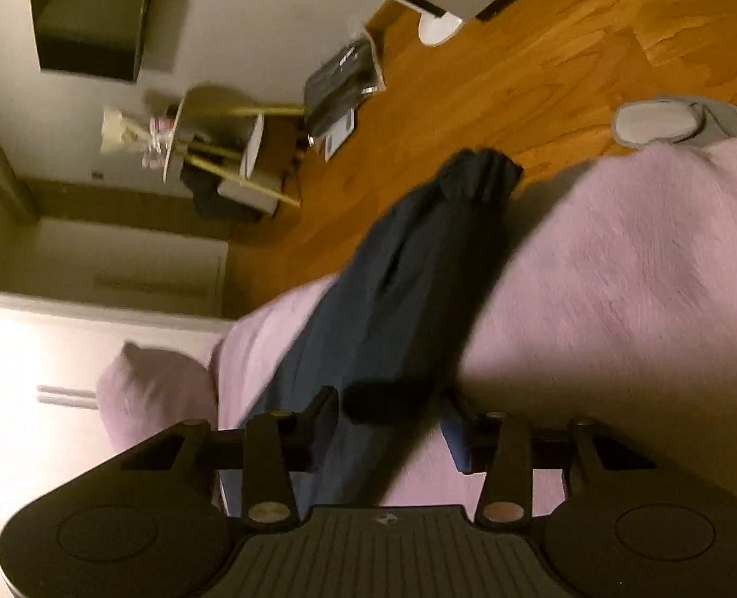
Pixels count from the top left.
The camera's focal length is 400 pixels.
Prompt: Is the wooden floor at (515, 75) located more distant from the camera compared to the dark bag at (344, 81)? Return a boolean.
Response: False

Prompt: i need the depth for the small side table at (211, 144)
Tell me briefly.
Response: Estimated at 6.3 feet.

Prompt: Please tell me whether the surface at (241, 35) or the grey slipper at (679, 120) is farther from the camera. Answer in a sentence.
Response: The more distant is the surface at (241, 35).

